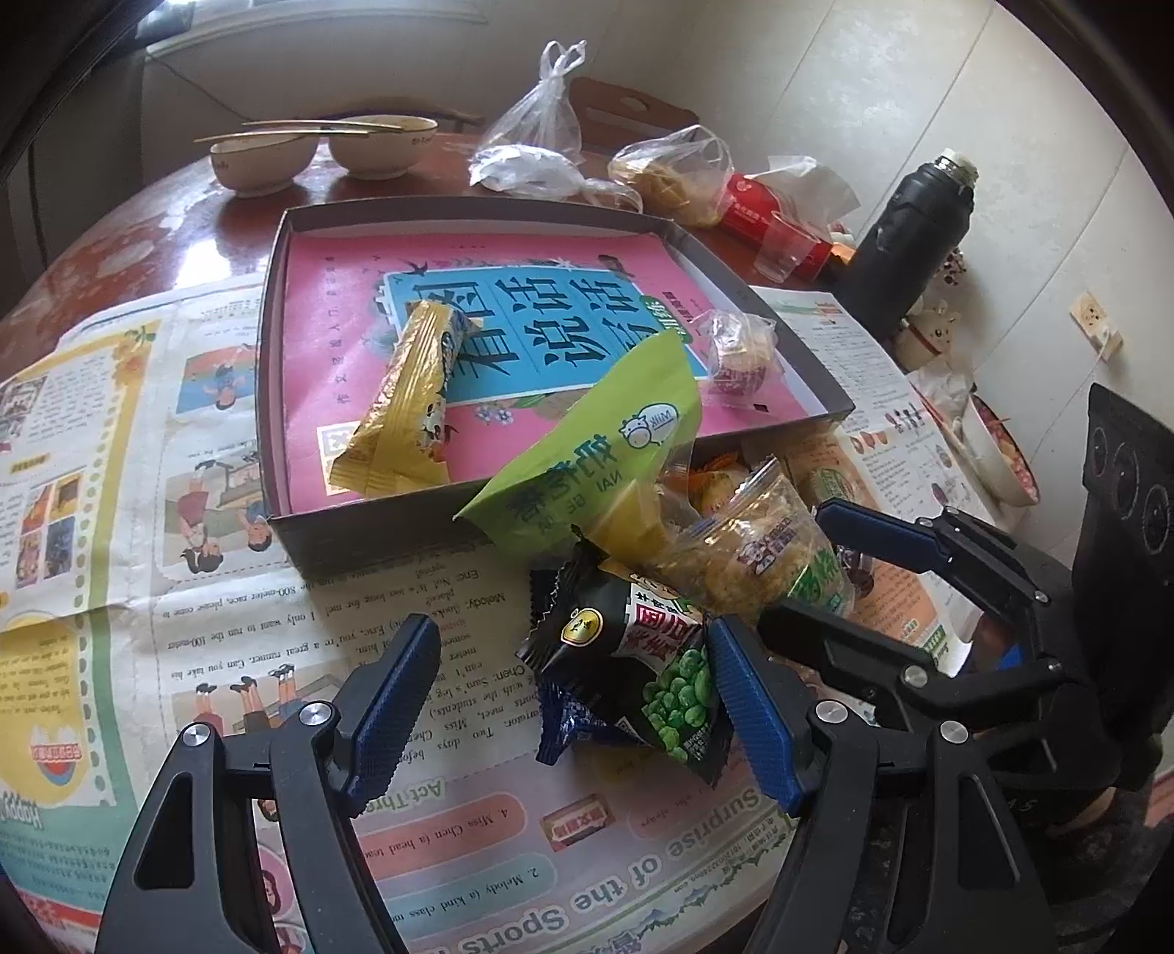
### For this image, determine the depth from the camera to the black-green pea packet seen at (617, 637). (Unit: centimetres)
Approximately 10.8cm.

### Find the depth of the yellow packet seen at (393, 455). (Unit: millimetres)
That's 135mm.

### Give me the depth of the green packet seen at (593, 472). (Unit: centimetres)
13.9cm, roughly.

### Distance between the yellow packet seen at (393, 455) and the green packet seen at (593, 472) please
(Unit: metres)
My estimate is 0.063m.

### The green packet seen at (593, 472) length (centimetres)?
Around 7.5cm long.

